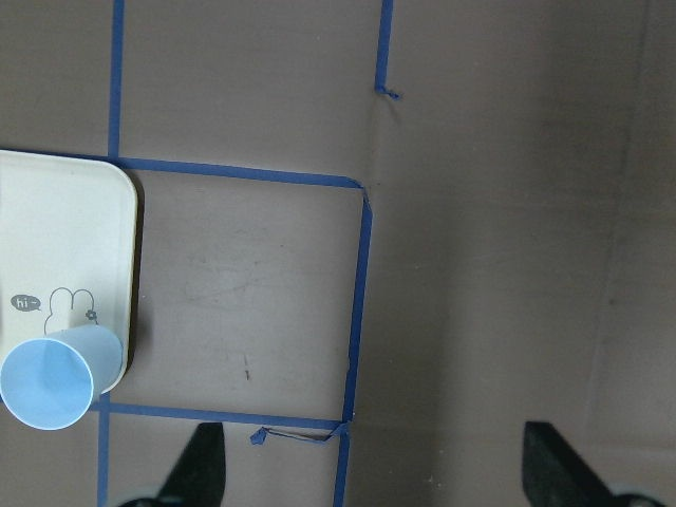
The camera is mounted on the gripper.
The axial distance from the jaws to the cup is 283 millimeters.
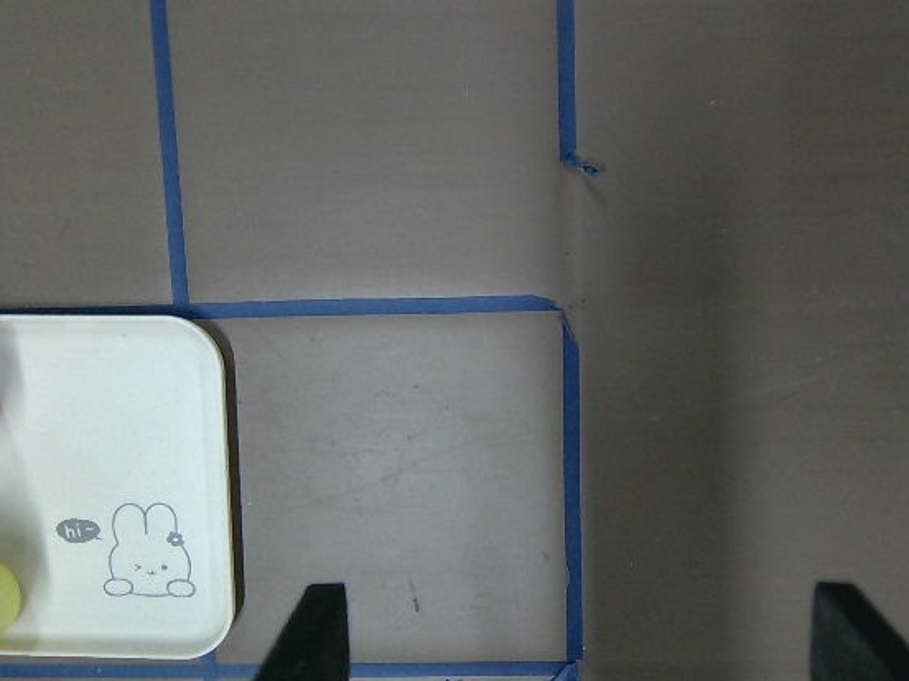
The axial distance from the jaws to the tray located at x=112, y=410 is 314 millimeters.
